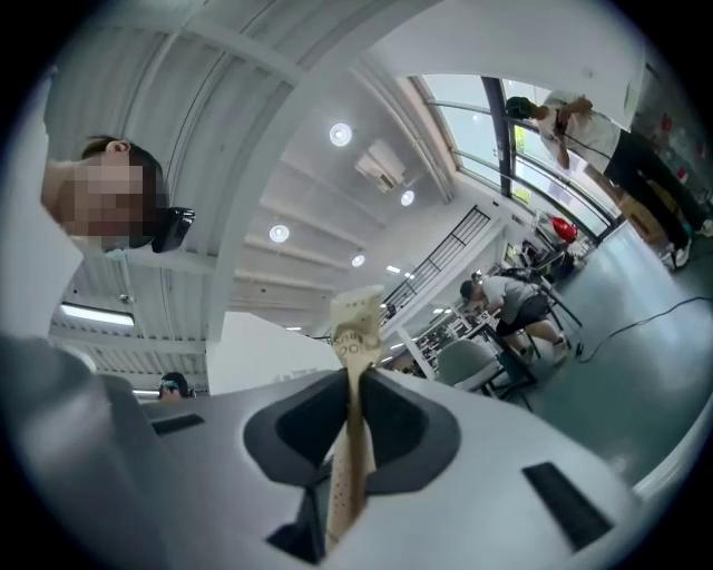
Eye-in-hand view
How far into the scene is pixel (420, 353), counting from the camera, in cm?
571.3 cm.
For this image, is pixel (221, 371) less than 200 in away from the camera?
Yes.
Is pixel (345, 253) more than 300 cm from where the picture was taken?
Yes.
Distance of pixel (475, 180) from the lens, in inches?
160.8 in.
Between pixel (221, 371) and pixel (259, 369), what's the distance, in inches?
35.2 in.
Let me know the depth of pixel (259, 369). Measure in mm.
2961 mm.
